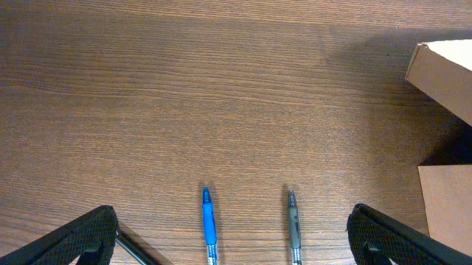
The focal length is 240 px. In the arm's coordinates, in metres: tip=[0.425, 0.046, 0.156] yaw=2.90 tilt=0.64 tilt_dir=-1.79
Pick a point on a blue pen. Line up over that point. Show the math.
Blue pen: at (209, 216)
Going straight down, the gripper lands at: (238, 192)
Error right in the picture ≈ -0.029 m
Error up in the picture ≈ -0.024 m
Picture right, in the arm's axes = (cos(yaw), sin(yaw)) = (cos(2.90), sin(2.90)) = (-0.971, 0.239)
Picture up, in the arm's axes = (-sin(yaw), cos(yaw)) = (-0.239, -0.971)
Move = error right × picture right + error up × picture up = -0.029 × (-0.971, 0.239) + (-0.024) × (-0.239, -0.971) = (0.034, 0.016) m
New position = tip + move = (0.425, 0.046) + (0.034, 0.016) = (0.459, 0.062) m
Length of the move = √(0.034² + 0.016²) = 0.038 m
Lined up already (within 0.02 m)? 0.038 ≥ 0.02, so no
